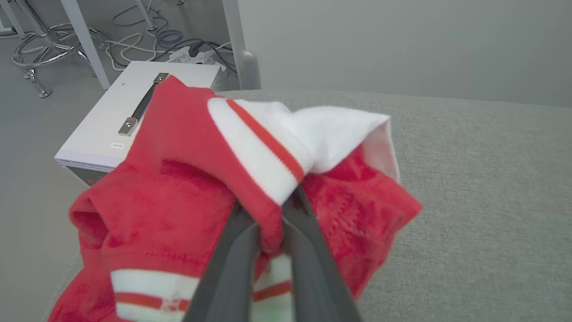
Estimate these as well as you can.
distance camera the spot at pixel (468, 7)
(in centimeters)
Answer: About 40.5 cm from the camera.
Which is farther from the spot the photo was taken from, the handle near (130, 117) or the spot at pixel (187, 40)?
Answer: Probably the spot at pixel (187, 40).
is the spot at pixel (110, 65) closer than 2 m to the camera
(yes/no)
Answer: yes
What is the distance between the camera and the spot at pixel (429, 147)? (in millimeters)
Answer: The spot at pixel (429, 147) sits about 239 mm away.
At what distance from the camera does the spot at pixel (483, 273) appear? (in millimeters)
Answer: About 176 mm from the camera.
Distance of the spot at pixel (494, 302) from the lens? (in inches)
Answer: I'd say 6.5 in.
